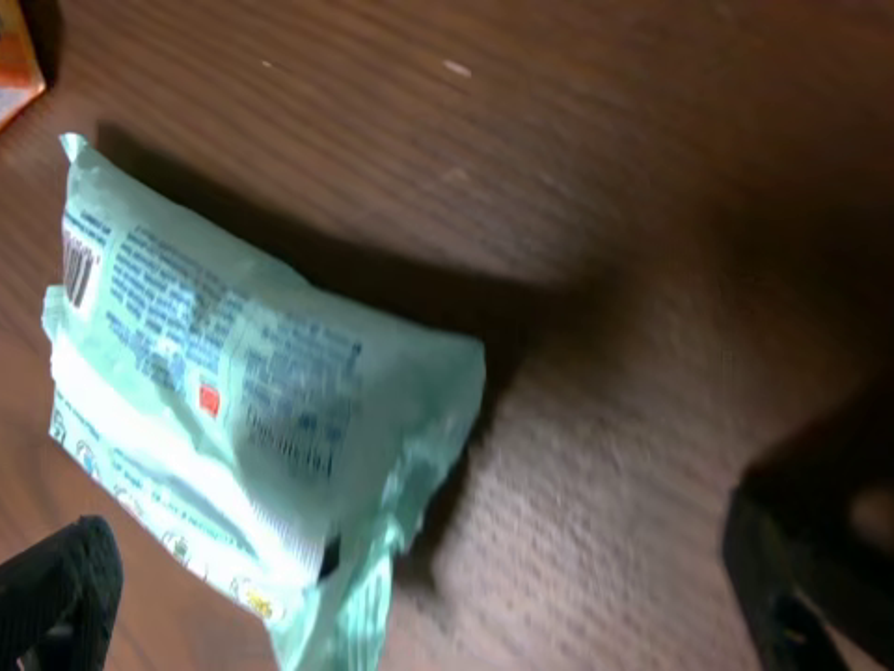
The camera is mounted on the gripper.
**Question:** The packet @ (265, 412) left or right of gripper?
Options: left | right
**Answer:** left

**Question:** Does a forward move of 4 centimeters leave the gripper's fingertips short of the packet?
Options: Yes | No
**Answer:** No

